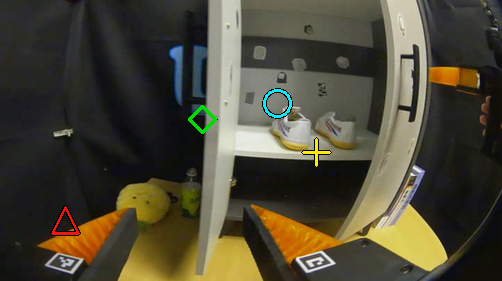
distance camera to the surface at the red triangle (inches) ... 27.6
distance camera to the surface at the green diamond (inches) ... 33.0
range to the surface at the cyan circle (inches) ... 29.5
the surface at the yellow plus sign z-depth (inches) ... 20.3
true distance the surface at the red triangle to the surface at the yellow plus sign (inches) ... 42.3
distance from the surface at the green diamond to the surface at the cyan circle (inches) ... 11.8
